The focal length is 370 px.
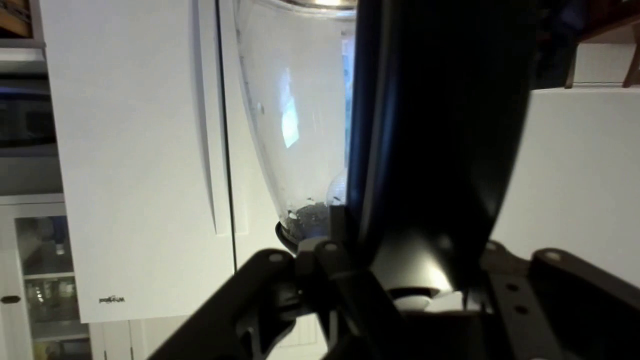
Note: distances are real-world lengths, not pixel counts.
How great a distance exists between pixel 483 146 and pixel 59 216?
1.68 meters

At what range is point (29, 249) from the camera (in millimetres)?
1437

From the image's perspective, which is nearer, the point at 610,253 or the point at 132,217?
the point at 132,217

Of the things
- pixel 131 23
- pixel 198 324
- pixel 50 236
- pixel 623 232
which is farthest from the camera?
pixel 623 232

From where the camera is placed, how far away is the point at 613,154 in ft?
6.33

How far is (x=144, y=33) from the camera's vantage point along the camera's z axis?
41.66 inches

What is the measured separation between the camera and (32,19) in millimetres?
1089

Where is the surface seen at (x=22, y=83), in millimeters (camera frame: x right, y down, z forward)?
(-971, -322, 1187)

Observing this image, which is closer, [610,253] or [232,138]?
[232,138]

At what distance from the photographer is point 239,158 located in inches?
44.08

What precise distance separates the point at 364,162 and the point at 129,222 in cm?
118.9

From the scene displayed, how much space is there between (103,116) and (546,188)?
79.80 inches

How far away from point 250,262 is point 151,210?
112.9 centimetres

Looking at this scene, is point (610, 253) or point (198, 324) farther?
point (610, 253)

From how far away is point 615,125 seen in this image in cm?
191.4

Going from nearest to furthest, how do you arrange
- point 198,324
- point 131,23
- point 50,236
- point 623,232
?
1. point 198,324
2. point 131,23
3. point 50,236
4. point 623,232

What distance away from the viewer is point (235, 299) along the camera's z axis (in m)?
0.10

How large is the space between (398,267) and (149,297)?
1224 mm

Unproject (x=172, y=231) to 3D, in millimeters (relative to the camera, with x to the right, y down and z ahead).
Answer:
(-464, 152, 1137)

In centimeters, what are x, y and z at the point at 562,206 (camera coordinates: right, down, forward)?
(127.4, 12.5, 194.6)

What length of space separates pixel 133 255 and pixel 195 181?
0.30m

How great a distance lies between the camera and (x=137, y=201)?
112.1 centimetres

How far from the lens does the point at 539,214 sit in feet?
6.38
